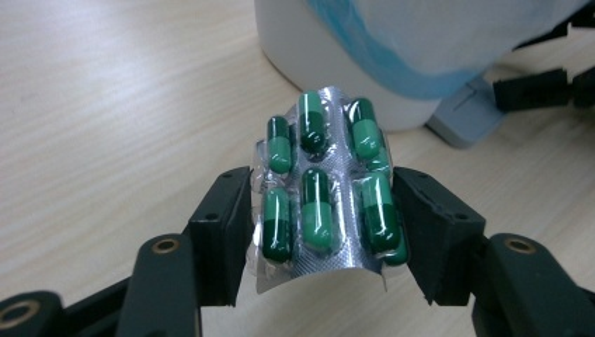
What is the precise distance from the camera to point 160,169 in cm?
19.6

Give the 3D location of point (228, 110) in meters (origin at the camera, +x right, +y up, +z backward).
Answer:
(-0.052, 0.044, -0.230)

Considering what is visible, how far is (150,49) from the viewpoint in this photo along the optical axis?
0.867 ft

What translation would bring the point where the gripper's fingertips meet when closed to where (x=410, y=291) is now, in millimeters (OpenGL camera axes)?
(51, -59, -50)

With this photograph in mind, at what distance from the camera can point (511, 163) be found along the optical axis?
0.219m

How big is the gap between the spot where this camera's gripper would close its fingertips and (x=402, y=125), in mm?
125

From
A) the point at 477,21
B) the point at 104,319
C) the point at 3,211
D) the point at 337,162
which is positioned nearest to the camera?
the point at 104,319

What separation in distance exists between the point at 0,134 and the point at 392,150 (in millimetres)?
268

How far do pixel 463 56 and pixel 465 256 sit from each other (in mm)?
130

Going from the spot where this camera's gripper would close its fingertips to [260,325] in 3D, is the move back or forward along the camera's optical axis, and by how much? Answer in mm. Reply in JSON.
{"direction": "forward", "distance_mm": 36}

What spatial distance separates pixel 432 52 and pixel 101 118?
0.220 metres

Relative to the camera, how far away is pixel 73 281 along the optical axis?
6.10 inches

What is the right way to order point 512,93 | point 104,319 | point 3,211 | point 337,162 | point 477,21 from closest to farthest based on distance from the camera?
point 104,319 < point 337,162 < point 477,21 < point 3,211 < point 512,93

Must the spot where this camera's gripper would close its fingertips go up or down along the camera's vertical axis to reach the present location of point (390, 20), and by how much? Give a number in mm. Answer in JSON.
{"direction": "up", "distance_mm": 81}

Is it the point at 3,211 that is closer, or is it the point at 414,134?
the point at 3,211

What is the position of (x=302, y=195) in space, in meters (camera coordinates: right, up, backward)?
(0.001, -0.008, -0.090)

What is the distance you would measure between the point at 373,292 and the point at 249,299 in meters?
0.066

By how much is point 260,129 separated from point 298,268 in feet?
0.498

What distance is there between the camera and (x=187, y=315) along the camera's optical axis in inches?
1.96

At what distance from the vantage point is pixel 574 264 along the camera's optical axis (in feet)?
0.587

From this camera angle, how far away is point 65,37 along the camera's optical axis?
266 millimetres

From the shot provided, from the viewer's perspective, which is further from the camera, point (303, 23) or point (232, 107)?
point (232, 107)

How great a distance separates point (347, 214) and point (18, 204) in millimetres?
198

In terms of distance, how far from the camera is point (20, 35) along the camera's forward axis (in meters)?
0.263

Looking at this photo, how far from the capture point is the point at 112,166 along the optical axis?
0.641 ft

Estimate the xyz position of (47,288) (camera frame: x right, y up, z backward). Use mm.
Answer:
(-126, -60, -152)

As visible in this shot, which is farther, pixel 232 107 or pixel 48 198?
pixel 232 107
